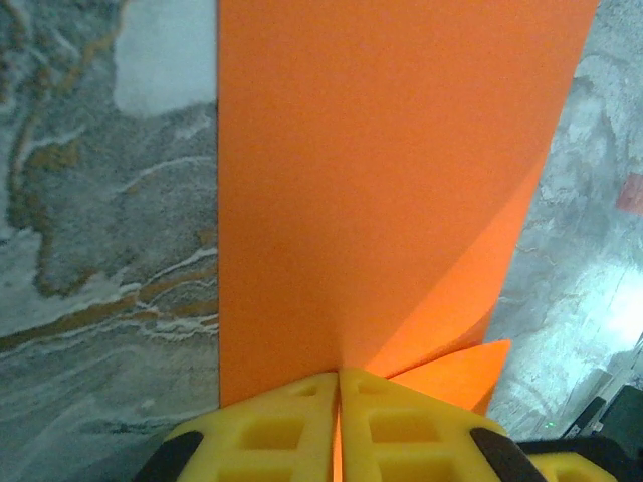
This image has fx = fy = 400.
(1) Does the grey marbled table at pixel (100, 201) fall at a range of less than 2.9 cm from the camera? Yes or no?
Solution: No
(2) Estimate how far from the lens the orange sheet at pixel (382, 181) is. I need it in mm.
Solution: 79 mm
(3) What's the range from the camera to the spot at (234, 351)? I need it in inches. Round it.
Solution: 3 in
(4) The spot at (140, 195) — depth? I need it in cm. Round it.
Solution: 5 cm
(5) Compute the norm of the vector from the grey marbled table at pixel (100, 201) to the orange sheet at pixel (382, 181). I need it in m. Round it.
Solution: 0.05 m
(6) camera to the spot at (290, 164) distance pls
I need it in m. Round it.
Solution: 0.06 m
